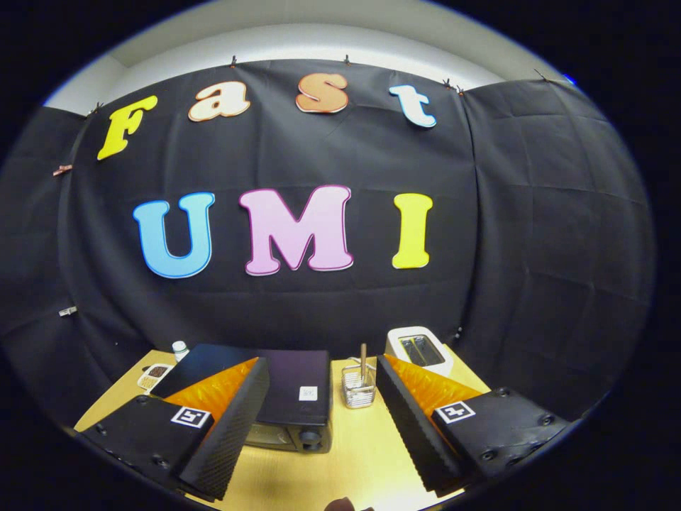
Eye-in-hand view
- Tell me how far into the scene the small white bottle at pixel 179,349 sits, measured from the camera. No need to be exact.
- 18 in.
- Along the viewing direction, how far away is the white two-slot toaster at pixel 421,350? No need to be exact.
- 19 in.
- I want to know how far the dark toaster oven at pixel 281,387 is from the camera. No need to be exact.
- 13 in.
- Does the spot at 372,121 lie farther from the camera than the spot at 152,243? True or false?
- True.
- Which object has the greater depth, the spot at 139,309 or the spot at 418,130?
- The spot at 418,130.
